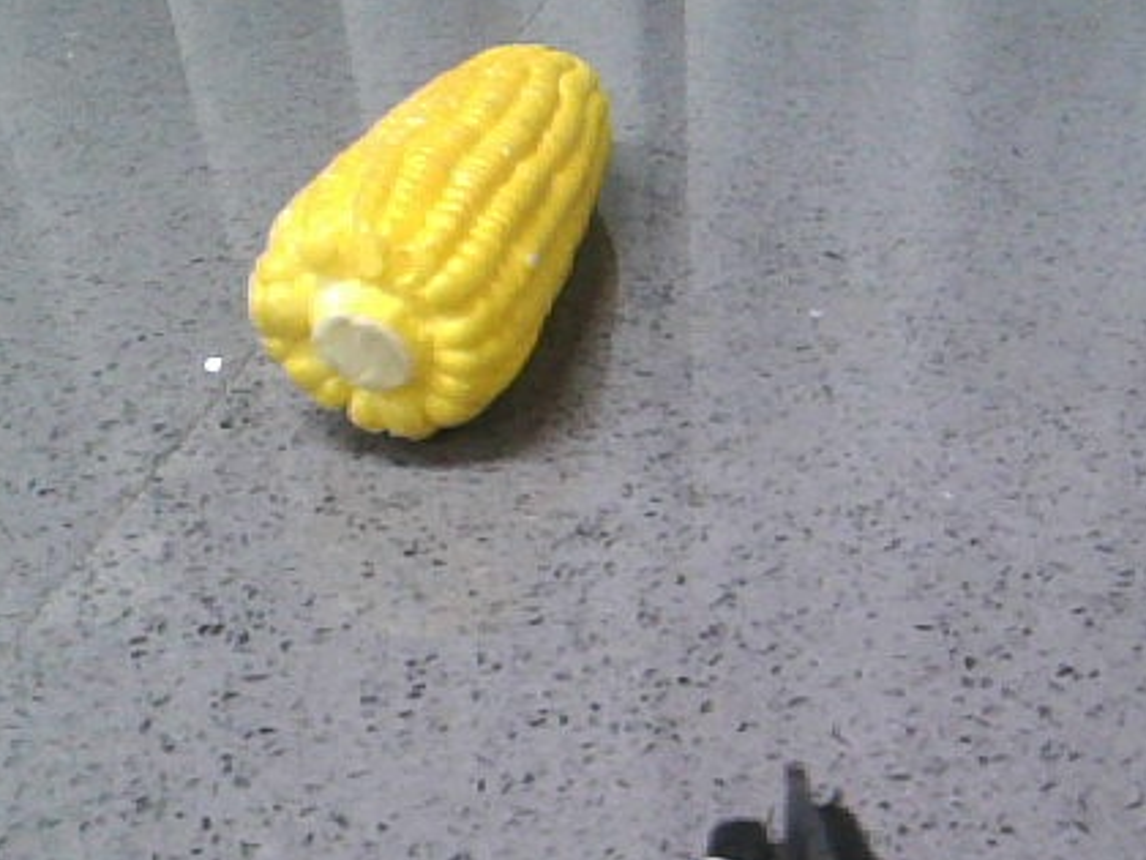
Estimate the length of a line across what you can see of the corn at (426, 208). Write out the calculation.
Physical size ≈ 5.3 cm
Endpoints: (358, 140), (543, 325)
Size in pixels = √((543 - 358)² + (325 - 140)²) = 262 px
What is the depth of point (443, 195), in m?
0.252
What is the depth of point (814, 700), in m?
0.205
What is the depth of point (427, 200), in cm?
24.7
